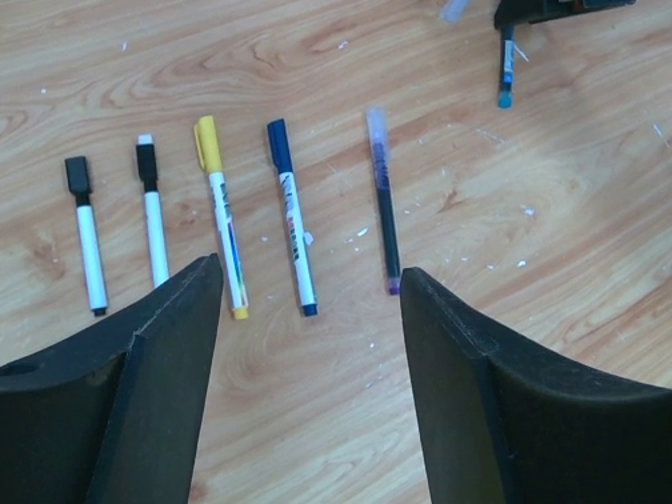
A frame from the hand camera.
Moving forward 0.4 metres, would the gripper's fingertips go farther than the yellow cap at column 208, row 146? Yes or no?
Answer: yes
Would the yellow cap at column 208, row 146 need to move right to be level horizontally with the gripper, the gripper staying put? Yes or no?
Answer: yes
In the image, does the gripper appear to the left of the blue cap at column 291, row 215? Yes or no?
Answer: no
